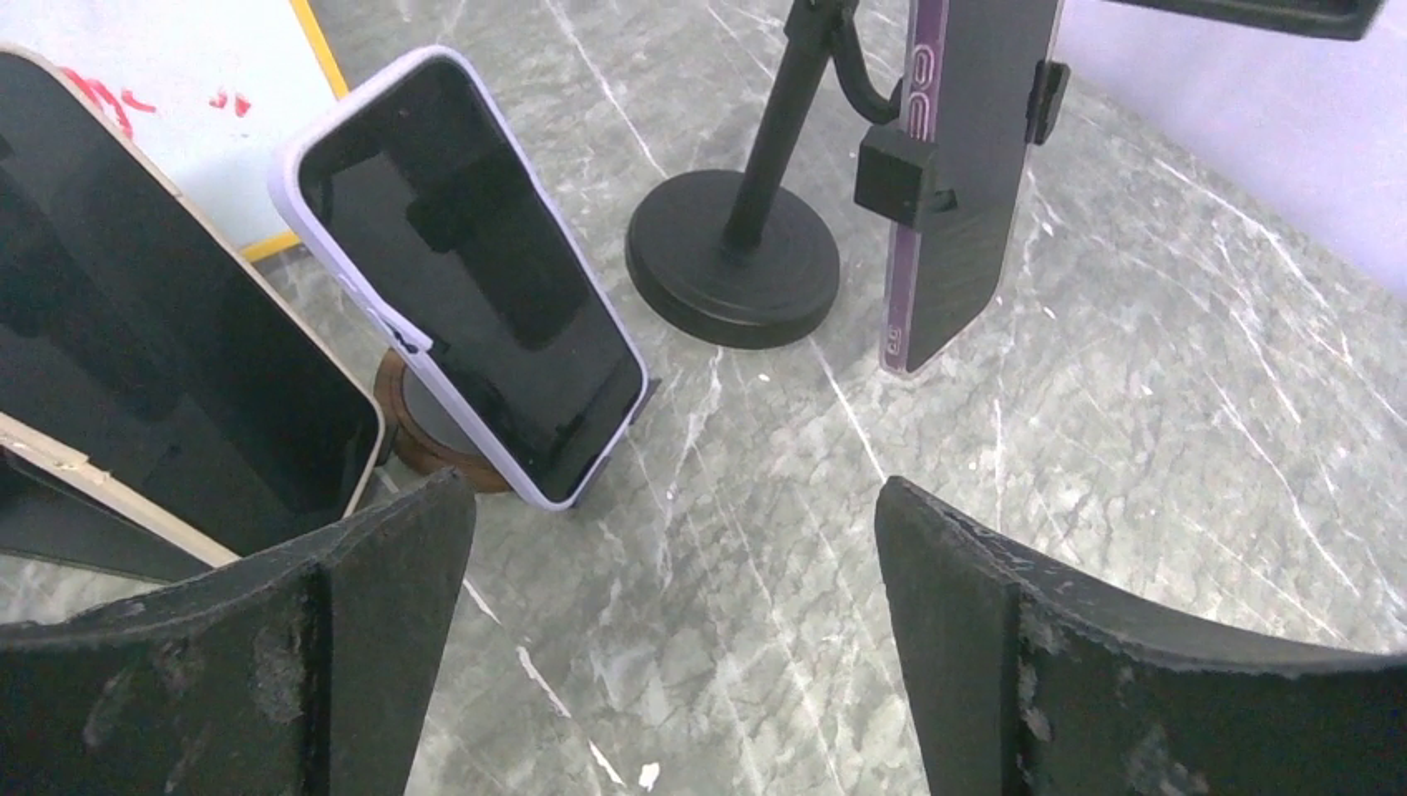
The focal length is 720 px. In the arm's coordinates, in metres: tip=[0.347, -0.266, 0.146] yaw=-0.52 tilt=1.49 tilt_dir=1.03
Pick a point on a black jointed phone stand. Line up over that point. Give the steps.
Black jointed phone stand: pixel (730, 244)
Going straight down, the gripper lands at: (609, 660)
Error right in the picture ≈ 0.043 m
Error up in the picture ≈ 0.203 m
Picture right, in the arm's axes = (cos(yaw), sin(yaw)) = (cos(-0.52), sin(-0.52)) = (0.868, -0.497)
Picture up, in the arm's axes = (-sin(yaw), cos(yaw)) = (0.497, 0.868)
Move = error right · picture right + error up · picture up = 0.043 · (0.868, -0.497) + 0.203 · (0.497, 0.868) = (0.138, 0.155) m
Goal = tip + move = (0.347, -0.266) + (0.138, 0.155) = (0.485, -0.111) m
Distance to move = √(0.138² + 0.155²) = 0.208 m
Lined up before the move (within 0.02 m)? 0.208 ≥ 0.02, so no
